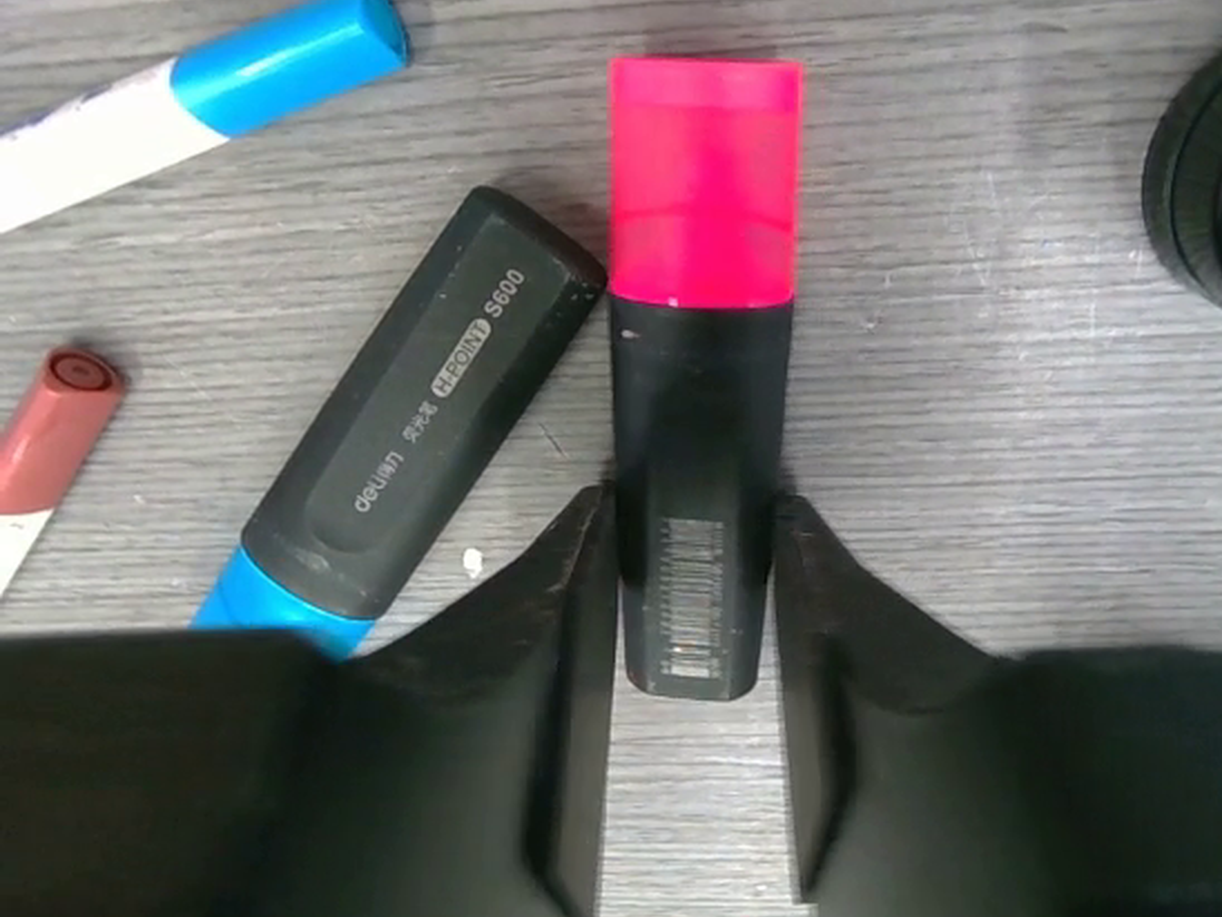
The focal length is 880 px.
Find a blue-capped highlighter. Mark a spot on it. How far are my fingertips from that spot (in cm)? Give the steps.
Where the fingertips would meet: pixel (700, 519), depth ≈ 14.9 cm
Blue-capped highlighter: pixel (449, 371), depth ≈ 13.0 cm
Ahead = object depth - fingertip depth = 13.0 - 14.9 = -1.9 cm
Right of the fingertips ≈ -3.7 cm
Down from the fingertips ≈ -2.4 cm
Distance = sqrt(ahead^2 + right^2 + down^2) = sqrt((-1.9)^2 + (-3.7)^2 + (-2.4)^2) = 4.8 cm
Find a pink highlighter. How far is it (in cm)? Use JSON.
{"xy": [701, 130], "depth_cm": 10.9}
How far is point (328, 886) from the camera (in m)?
0.04
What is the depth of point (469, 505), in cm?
15.4
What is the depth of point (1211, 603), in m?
0.15
